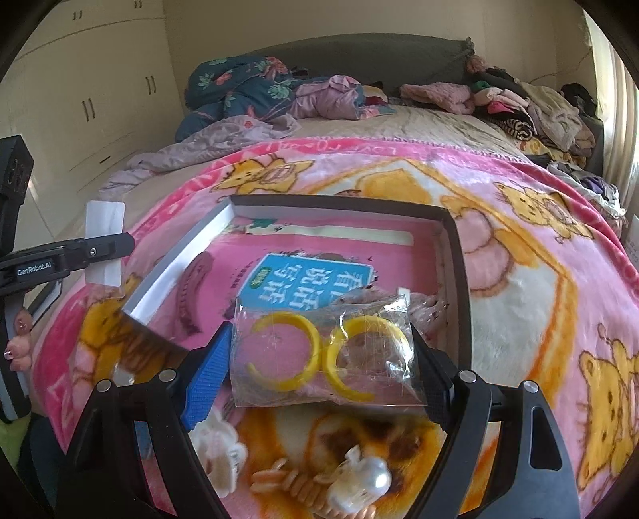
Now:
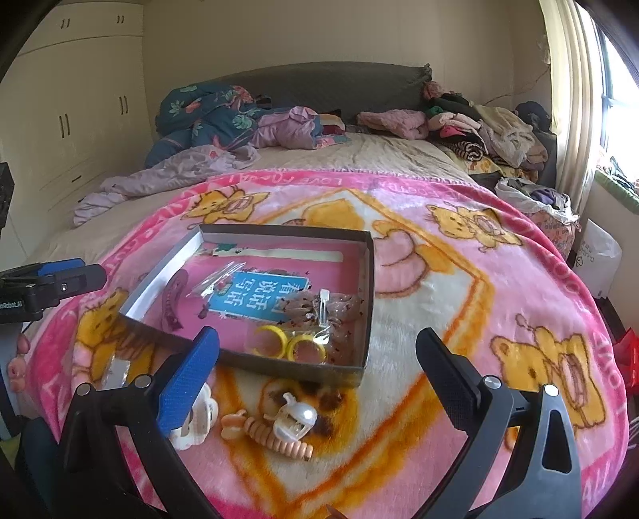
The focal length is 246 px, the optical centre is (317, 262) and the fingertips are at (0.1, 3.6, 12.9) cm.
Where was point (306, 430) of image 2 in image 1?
[374, 499]
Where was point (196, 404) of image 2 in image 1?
[215, 455]
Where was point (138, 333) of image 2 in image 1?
[147, 335]
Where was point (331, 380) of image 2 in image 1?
[407, 419]
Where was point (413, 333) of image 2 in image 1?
[506, 348]
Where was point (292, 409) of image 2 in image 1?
[359, 474]
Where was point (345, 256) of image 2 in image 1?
[416, 237]
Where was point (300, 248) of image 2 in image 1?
[358, 226]
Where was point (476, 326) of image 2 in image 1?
[567, 338]
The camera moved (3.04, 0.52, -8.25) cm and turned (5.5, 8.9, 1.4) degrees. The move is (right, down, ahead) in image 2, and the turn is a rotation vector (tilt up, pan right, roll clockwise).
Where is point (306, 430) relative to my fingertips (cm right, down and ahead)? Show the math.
Same point in image 1: (374, 499)
Lens distortion: too large to triangulate
Depth ≈ 15.4 cm
Right of the camera ≈ -0.9 cm
Down from the camera ≈ 12.7 cm
Offset = (right, down, depth) - fingertips = (-0.9, 12.7, 15.4) - (0.1, 3.6, 12.9) = (-1.0, 9.1, 2.5) cm
Between the fingers? no
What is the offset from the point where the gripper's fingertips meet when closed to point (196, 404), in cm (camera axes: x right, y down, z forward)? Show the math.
Same point in image 1: (215, 455)
Lens distortion: too large to triangulate
Depth ≈ 16.5 cm
Right of the camera ≈ -10.3 cm
Down from the camera ≈ 12.1 cm
Offset = (right, down, depth) - fingertips = (-10.3, 12.1, 16.5) - (0.1, 3.6, 12.9) = (-10.4, 8.5, 3.6) cm
Between the fingers? no
